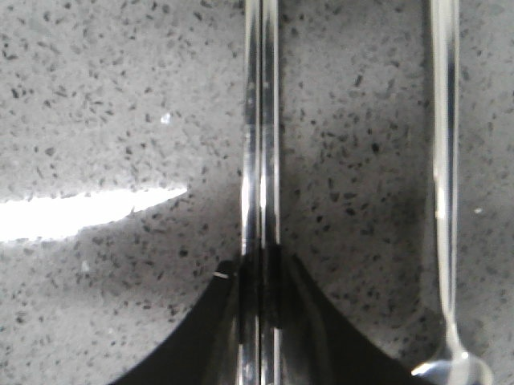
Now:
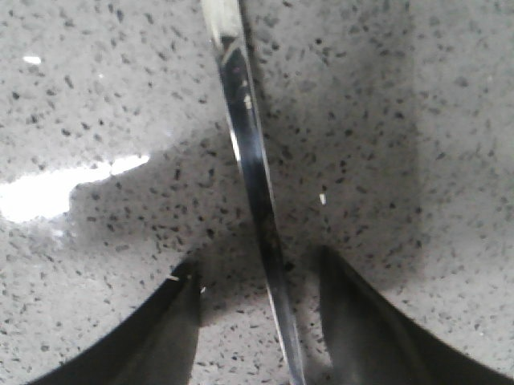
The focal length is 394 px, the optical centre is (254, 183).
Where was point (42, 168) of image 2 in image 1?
[236, 54]
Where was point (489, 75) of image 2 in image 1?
out of view
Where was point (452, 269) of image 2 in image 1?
out of view
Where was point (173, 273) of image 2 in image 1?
on the gripper
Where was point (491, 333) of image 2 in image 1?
out of view
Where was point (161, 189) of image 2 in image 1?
[341, 94]
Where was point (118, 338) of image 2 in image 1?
on the gripper
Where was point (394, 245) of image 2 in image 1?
out of view
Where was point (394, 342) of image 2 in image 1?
on the gripper
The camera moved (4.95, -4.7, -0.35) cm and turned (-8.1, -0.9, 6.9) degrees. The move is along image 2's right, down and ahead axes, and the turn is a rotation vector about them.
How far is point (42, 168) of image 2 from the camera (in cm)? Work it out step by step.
Match in image 1: (236, 54)
Lens distortion: small
Without the rotation = (236, 54) rotated by (8.1, 0.9, -6.9) degrees = (222, -8)
Parallax in x = 222 − 42 = 180 px
Pixels from centre = 222 − 254 = -32 px
Depth = (focal length × move right − pixels from centre × move ahead) ÷ parallax = (394 × 4.95 − (-32) × (-0.35)) ÷ 180 = (1950.3 − 11.2) ÷ 180 = 1939.1 ÷ 180 = 10.8 cm
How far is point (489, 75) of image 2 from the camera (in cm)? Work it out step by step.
Match in image 1: out of view, so can't triangulate
Depth by eye ≈ 11.0 cm
